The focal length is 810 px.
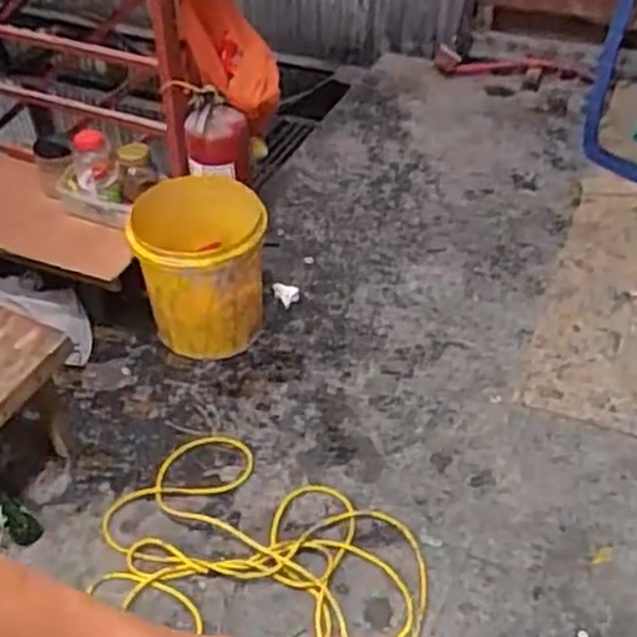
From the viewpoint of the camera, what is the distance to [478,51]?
280.0 centimetres

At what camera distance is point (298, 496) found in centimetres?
155.8

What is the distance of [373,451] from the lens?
5.462 feet

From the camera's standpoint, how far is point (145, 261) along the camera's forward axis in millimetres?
1754

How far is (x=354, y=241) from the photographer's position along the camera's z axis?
7.228ft

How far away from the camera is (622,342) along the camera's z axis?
1882 millimetres

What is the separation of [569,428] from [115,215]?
3.670ft

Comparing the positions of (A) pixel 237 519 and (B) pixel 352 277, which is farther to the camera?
(B) pixel 352 277

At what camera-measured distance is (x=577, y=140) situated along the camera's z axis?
256.6 cm

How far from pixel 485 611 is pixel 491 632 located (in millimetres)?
42

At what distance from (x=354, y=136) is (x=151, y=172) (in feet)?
3.119

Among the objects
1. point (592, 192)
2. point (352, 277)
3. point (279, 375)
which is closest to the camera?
point (279, 375)

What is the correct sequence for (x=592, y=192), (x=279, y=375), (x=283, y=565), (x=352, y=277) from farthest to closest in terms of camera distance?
(x=592, y=192) > (x=352, y=277) > (x=279, y=375) > (x=283, y=565)

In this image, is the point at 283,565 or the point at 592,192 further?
the point at 592,192

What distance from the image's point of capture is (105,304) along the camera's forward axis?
190.4cm

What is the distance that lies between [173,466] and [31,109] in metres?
1.111

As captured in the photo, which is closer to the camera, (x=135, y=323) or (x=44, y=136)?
(x=135, y=323)

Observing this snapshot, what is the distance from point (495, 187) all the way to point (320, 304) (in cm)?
67.0

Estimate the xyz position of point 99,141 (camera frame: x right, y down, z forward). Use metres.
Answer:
(-0.526, -0.407, 1.996)

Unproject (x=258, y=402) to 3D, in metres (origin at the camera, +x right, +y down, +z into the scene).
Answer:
(-0.134, 0.191, 1.768)

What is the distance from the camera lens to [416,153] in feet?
8.191

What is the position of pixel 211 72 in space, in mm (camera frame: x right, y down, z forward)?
(-244, -533, 1912)

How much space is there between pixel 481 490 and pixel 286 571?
434mm
